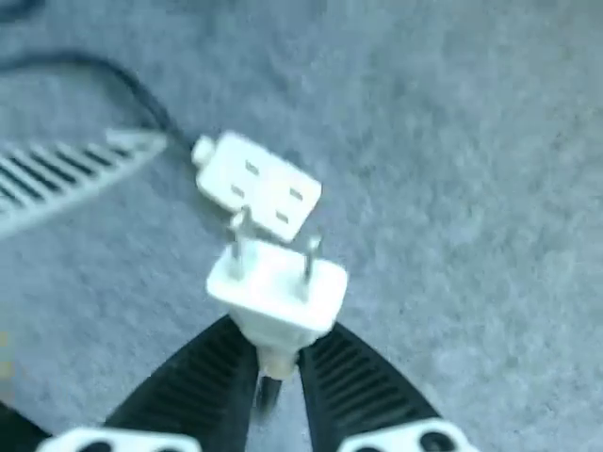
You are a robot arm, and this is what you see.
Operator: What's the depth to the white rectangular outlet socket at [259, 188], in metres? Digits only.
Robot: 0.185
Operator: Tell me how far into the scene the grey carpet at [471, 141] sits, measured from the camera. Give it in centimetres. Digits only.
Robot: 20.0
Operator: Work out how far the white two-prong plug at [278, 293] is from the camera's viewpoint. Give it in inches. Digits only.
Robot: 3.9
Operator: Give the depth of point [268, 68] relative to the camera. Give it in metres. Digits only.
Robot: 0.192
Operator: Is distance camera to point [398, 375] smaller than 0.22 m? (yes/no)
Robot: yes
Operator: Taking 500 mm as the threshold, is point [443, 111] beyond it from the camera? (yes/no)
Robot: no
